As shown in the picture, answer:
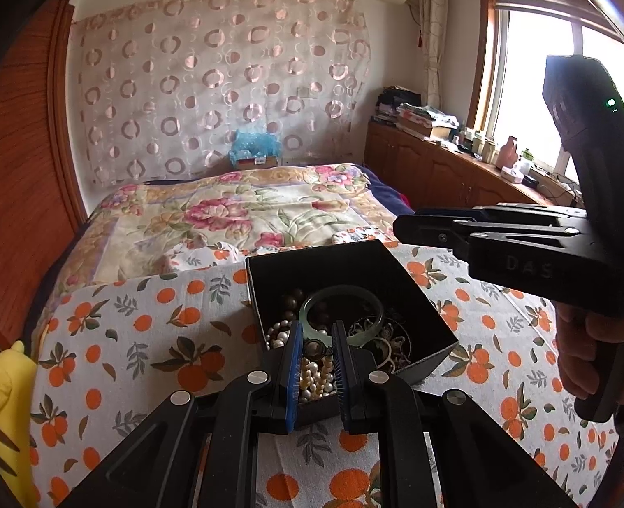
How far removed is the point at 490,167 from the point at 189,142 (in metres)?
2.047

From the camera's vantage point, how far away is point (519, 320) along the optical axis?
0.779ft

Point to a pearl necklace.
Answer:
(314, 377)

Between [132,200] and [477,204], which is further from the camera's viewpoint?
[477,204]

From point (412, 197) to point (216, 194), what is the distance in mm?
1327

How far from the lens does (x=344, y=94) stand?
173.8 centimetres

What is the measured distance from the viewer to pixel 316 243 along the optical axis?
2.652 ft

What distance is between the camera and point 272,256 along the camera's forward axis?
0.683ft

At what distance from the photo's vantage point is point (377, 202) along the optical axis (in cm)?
113.3

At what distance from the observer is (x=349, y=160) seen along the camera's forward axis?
2.117m

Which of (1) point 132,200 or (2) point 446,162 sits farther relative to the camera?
(2) point 446,162

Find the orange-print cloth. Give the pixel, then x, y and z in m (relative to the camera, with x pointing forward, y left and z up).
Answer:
[133, 335], at (0.189, 0.171, -0.076)

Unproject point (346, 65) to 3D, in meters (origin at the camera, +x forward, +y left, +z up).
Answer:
(1.585, -0.256, 1.495)

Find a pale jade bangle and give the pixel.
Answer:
(340, 310)

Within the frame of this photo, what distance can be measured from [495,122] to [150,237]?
2.289 m

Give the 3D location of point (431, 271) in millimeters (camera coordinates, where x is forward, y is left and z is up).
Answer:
(301, -153, -21)

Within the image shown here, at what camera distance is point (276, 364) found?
82 millimetres

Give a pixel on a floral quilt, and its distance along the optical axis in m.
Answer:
(236, 216), 0.931 m

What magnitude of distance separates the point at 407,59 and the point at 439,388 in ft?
8.134

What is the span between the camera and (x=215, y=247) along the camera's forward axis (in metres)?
0.661

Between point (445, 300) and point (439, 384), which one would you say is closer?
point (439, 384)
